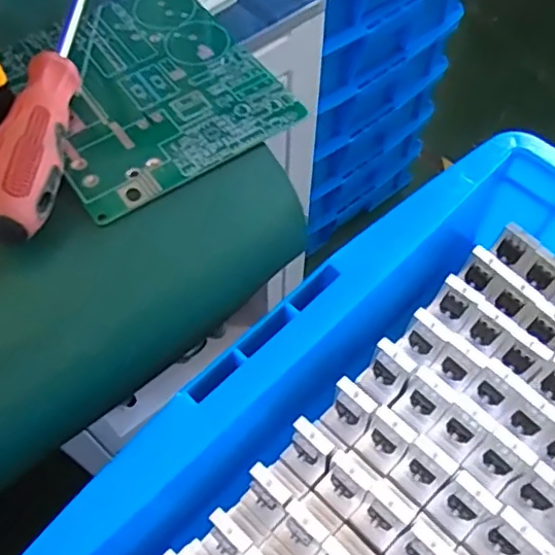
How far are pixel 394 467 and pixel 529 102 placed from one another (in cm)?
146.7

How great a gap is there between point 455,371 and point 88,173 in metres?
0.24

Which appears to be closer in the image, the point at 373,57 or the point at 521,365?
the point at 521,365

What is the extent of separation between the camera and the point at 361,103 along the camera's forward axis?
3.421 ft

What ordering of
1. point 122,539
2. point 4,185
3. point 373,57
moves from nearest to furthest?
point 4,185 → point 122,539 → point 373,57

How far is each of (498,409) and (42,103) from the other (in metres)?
0.31

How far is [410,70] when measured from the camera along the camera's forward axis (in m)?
1.07

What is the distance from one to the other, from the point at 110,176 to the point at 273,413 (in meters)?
0.16

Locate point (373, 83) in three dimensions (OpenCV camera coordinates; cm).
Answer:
(15.6, -31.5, 102.7)

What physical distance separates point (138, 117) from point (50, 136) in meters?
0.05

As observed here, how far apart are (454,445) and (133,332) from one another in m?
0.20

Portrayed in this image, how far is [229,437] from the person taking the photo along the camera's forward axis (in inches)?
12.47

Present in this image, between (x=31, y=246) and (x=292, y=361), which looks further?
(x=292, y=361)

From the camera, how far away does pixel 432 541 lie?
0.997 ft

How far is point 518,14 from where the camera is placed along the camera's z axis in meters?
1.93

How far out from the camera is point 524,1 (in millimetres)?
1939

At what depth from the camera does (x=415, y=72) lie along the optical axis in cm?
109.5

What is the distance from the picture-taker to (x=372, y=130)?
44.56 inches

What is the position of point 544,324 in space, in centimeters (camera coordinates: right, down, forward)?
(16.2, 2.9, 37.8)

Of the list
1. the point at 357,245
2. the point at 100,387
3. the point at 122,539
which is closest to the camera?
the point at 122,539

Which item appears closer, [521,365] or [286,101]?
[286,101]

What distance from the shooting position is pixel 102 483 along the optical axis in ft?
0.94

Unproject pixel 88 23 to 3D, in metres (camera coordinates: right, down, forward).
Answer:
(-0.112, -0.149, 0.368)
